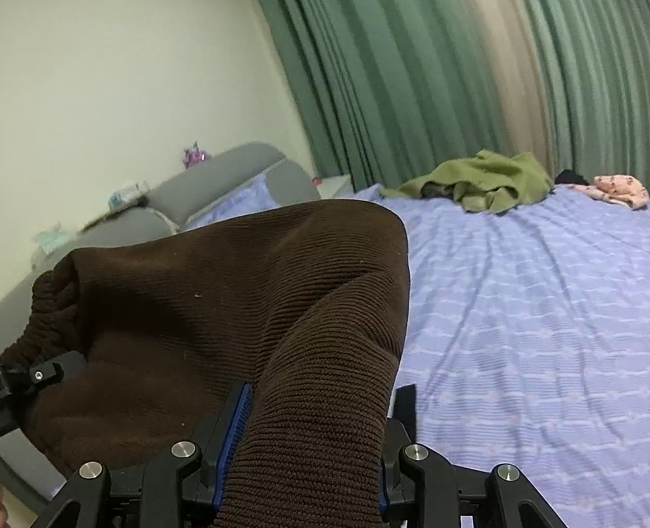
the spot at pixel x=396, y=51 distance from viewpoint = 1.79 meters.
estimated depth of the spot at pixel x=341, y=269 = 0.12 meters.
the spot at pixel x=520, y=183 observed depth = 1.11 meters.
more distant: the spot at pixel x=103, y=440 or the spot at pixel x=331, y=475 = The spot at pixel x=103, y=440.
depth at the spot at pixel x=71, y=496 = 0.04 meters.
